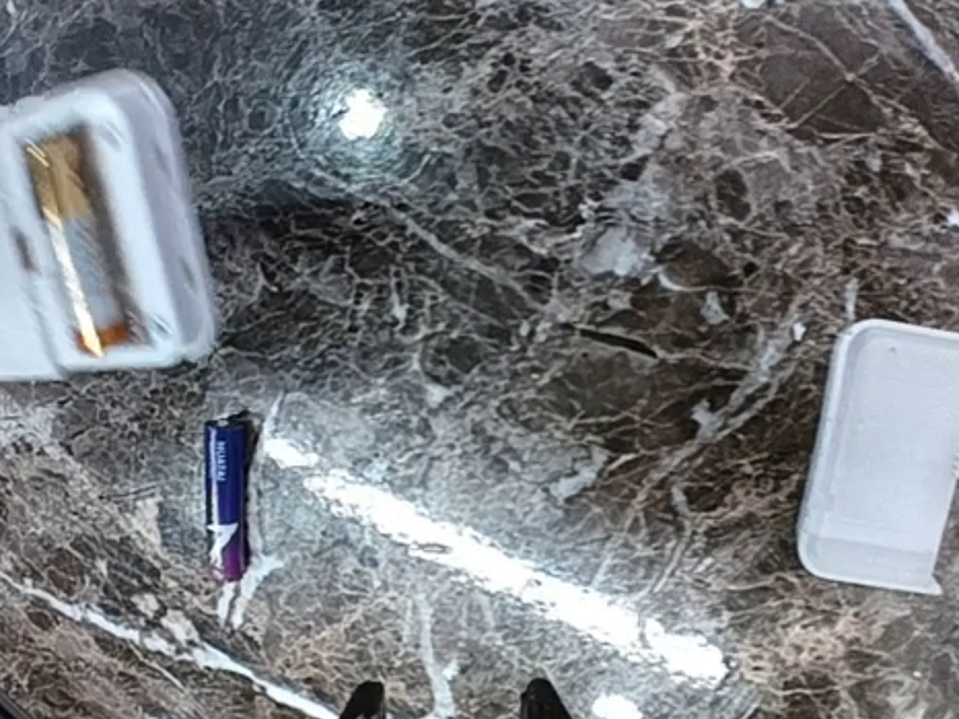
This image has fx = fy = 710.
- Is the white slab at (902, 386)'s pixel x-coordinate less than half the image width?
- no
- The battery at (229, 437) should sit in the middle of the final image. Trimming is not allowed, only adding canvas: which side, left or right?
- left
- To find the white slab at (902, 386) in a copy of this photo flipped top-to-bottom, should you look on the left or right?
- right
